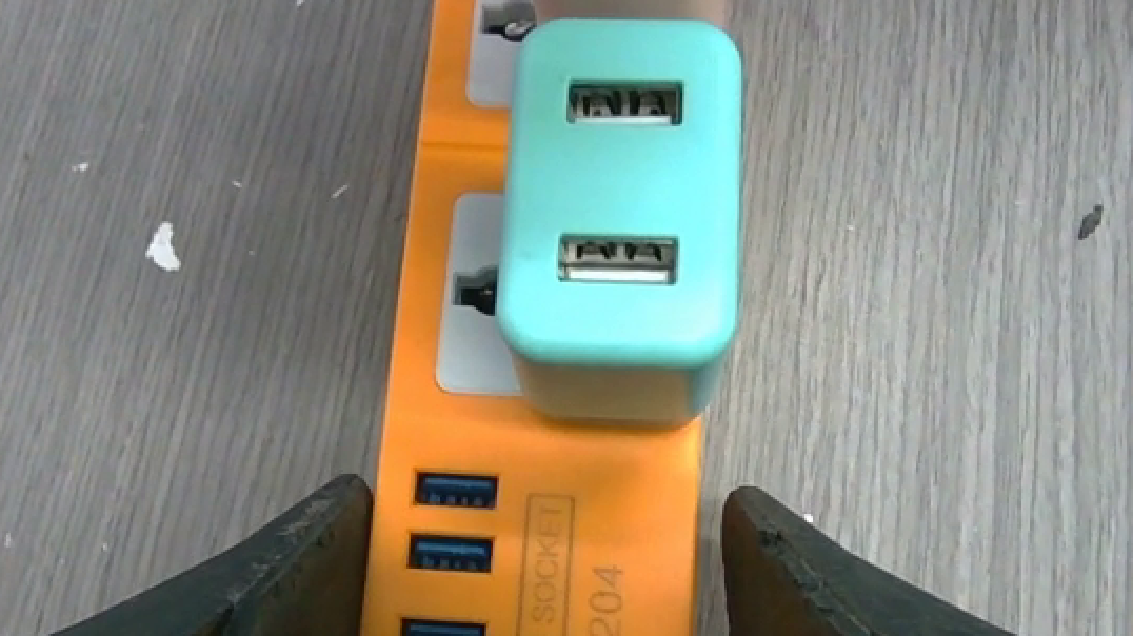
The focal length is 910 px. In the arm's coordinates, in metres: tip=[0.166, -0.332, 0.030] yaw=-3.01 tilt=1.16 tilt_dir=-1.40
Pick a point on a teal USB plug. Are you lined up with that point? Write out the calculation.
Teal USB plug: pixel (620, 224)
Spot straight below the gripper: (546, 502)
Offset right in the picture ≈ 0.014 m
Offset up in the picture ≈ 0.018 m
Picture right, in the arm's axes = (cos(yaw), sin(yaw)) = (cos(-3.01), sin(-3.01)) = (-0.991, -0.131)
Picture up, in the arm's axes = (-sin(yaw), cos(yaw)) = (0.131, -0.991)
Move = offset right * picture right + offset up * picture up = 0.014 * (-0.991, -0.131) + 0.018 * (0.131, -0.991) = (-0.012, -0.020) m
Target = tip + move = (0.166, -0.332) + (-0.012, -0.020) = (0.154, -0.352) m
Distance to move = sqrt((-0.012)^2 + (-0.020)^2) = 0.023 m
Lined up (within 0.02 m)? 0.023 >= 0.02, so no
